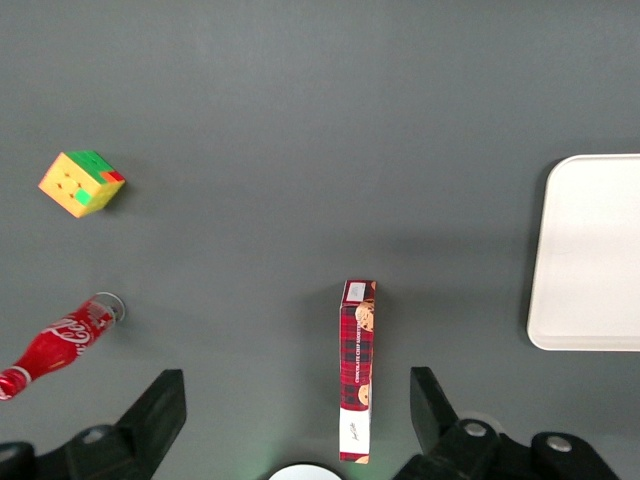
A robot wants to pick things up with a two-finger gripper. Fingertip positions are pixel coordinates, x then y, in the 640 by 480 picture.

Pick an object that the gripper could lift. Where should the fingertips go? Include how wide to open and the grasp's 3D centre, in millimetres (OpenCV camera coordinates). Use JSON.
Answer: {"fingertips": [[333, 375], [376, 376]], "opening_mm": 57, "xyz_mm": [43, 174, 515]}

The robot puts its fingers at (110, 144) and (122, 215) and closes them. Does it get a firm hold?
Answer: No

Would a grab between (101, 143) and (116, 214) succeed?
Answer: No

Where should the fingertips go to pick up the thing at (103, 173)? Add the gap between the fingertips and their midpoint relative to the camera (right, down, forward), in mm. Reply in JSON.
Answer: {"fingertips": [[80, 145], [96, 216]], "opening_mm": 90, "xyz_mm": [-296, -80, 487]}

